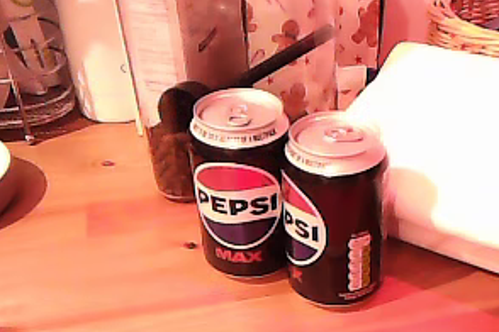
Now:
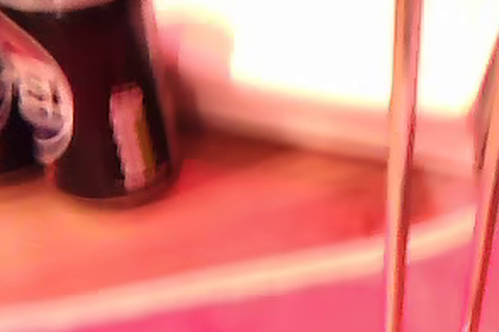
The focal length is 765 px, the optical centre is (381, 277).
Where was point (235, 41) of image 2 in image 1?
[437, 195]
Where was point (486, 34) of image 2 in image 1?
out of view
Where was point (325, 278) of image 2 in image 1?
out of view
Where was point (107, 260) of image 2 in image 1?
out of view
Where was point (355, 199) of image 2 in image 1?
out of view
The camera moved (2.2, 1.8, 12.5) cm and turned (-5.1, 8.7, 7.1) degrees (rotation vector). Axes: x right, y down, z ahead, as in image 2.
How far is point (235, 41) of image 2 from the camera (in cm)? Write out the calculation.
In image 1: (437, 195)
Lens distortion: small
Corrected for the turn = (437, 195) rotated by (5.1, -8.7, -7.1) degrees = (306, 126)
Disparity in y = 126 - 41 = 85 px
Pixels from centre = 126 - 277 = -151 px
Depth = (focal length * move down - pixels from centre * move ahead) / disparity = (765 * 1.8 - (-151) * 12.5) / 85 = (1377 - (-1887.5)) / 85 = 3264.5 / 85 = 38.4 cm
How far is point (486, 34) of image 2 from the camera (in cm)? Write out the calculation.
In image 1: out of view, so can't triangulate
Estimated depth ≈ 36.1 cm
